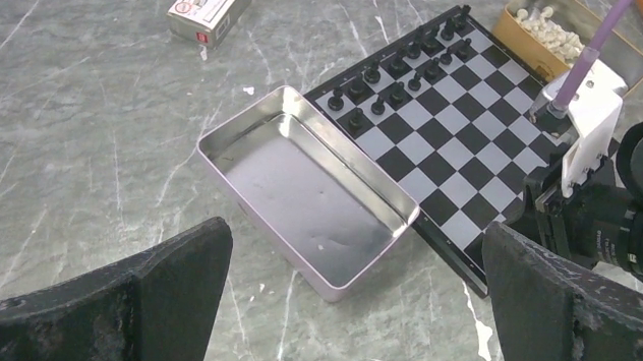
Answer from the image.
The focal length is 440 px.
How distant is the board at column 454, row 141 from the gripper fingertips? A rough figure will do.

around 14 inches

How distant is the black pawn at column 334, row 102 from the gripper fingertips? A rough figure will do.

around 14 inches

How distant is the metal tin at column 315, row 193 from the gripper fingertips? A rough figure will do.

around 12 inches

